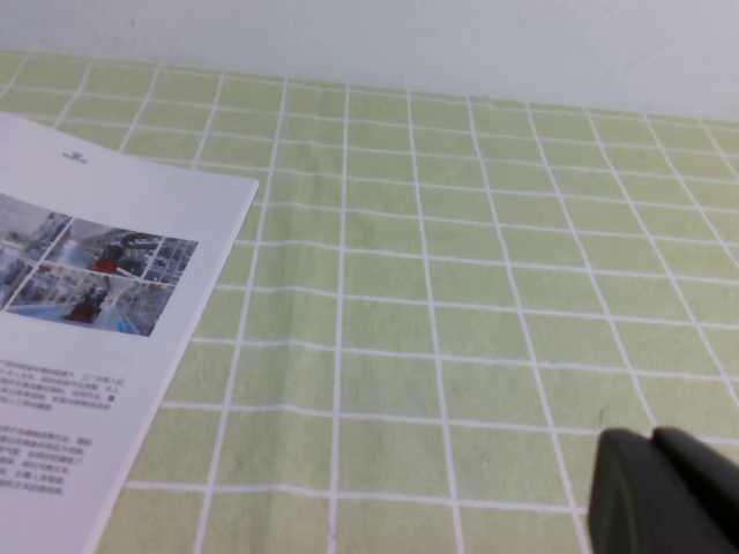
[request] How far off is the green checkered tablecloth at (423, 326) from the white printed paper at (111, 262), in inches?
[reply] approximately 6.5 inches
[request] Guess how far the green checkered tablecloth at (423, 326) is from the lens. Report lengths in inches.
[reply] approximately 14.0 inches
